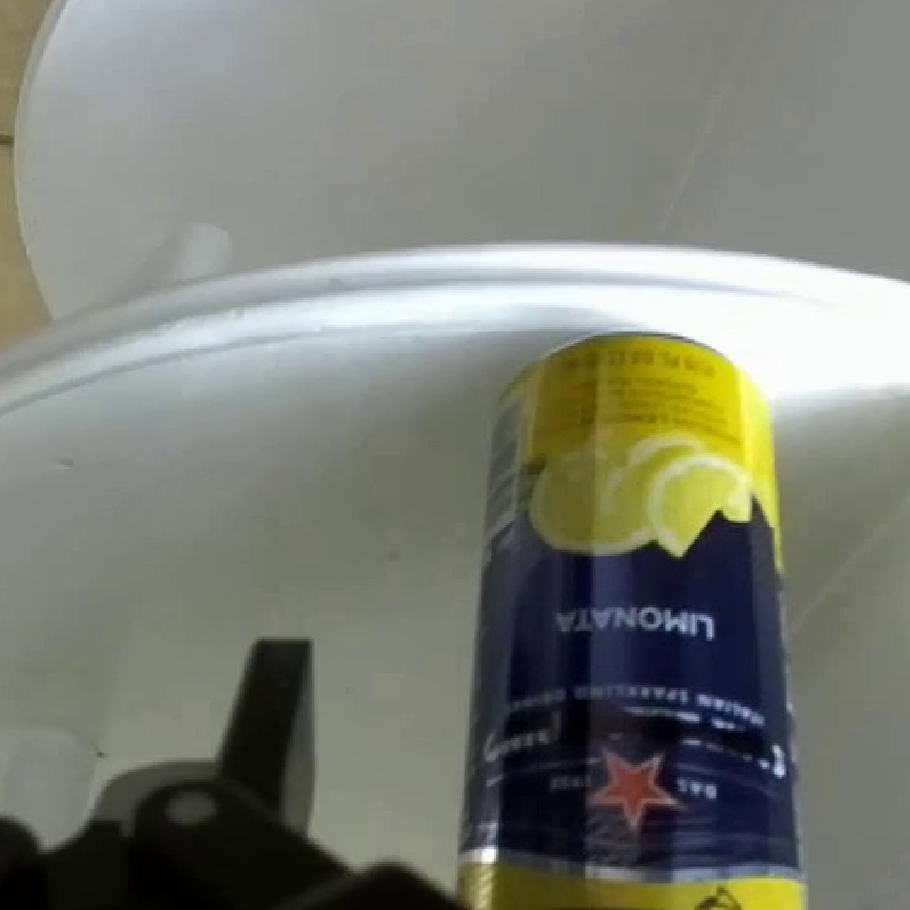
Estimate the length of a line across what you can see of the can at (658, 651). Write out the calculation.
True span ≈ 5.3 cm
Opposite edges: (476, 656), (785, 648)
Span in pixels = √((785 − 476)² + (656 − 648)²) = 309 px
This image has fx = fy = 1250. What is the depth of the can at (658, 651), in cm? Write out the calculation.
Depth = focal length × true span ÷ span in pixels = 1250 × 5.3 ÷ 309 = 21.4 cm
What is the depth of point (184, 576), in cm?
34.8
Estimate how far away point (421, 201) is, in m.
0.583
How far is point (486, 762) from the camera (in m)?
0.212
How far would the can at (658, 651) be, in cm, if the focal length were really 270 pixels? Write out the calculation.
Depth = focal length × true span ÷ span in pixels = 270 × 5.3 ÷ 309 = 4.6 cm
